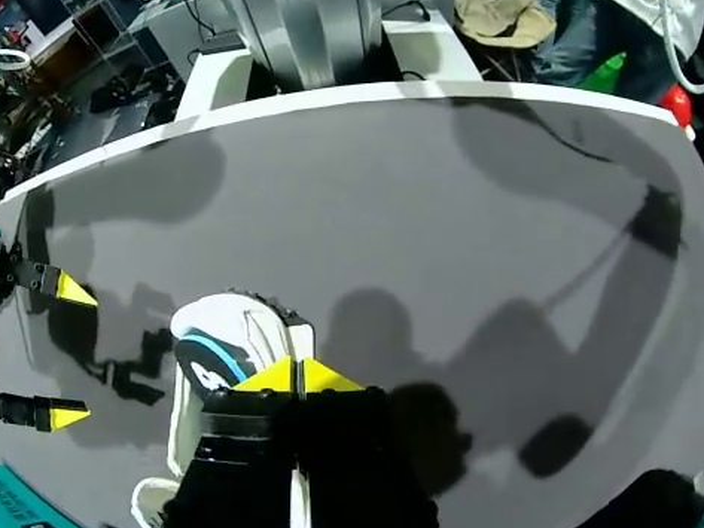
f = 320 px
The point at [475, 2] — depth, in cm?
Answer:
101.2 cm.
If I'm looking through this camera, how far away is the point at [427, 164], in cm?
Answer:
32.4 cm.
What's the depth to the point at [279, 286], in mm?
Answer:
295 mm.
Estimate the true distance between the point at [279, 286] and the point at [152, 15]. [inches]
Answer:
42.2 in.
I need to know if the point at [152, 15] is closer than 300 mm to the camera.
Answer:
No.
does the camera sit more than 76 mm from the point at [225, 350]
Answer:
Yes.
